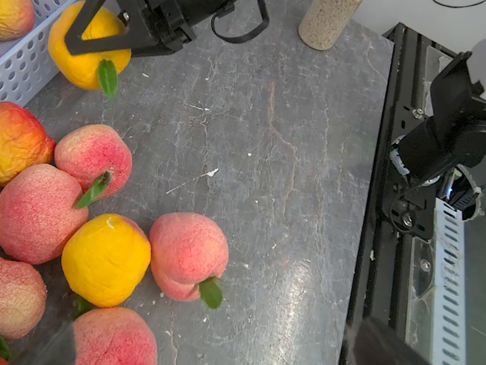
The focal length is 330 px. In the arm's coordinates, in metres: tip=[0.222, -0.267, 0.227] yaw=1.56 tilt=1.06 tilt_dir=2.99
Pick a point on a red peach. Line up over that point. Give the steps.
Red peach: pixel (115, 341)
Spot straight below the gripper: (157, 357)
Offset right in the image ≈ -0.030 m
Offset up in the image ≈ 0.008 m
Image right, in the arm's axes = (cos(yaw), sin(yaw)) = (cos(1.56), sin(1.56)) = (0.011, 1.000)
Image up, in the arm's axes = (-sin(yaw), cos(yaw)) = (-1.000, 0.011)
Move = offset right · image right + offset up · image up = -0.030 · (0.011, 1.000) + 0.008 · (-1.000, 0.011) = (-0.008, -0.030) m
Target = tip + move = (0.222, -0.267) + (-0.008, -0.030) = (0.214, -0.297) m
Distance to move = √((-0.008)² + (-0.030)²) = 0.031 m
Lined up to begin with (within 0.02 m)? 0.031 ≥ 0.02, so no
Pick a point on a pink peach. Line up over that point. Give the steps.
Pink peach: pixel (37, 217)
Spot straight below the gripper: (157, 357)
Offset right in the image ≈ -0.099 m
Offset up in the image ≈ 0.084 m
Image right, in the arm's axes = (cos(yaw), sin(yaw)) = (cos(1.56), sin(1.56)) = (0.011, 1.000)
Image up, in the arm's axes = (-sin(yaw), cos(yaw)) = (-1.000, 0.011)
Move = offset right · image right + offset up · image up = -0.099 · (0.011, 1.000) + 0.084 · (-1.000, 0.011) = (-0.085, -0.098) m
Target = tip + move = (0.222, -0.267) + (-0.085, -0.098) = (0.137, -0.365) m
Distance to move = √((-0.085)² + (-0.098)²) = 0.130 m
Lined up to begin with (within 0.02 m)? 0.130 ≥ 0.02, so no
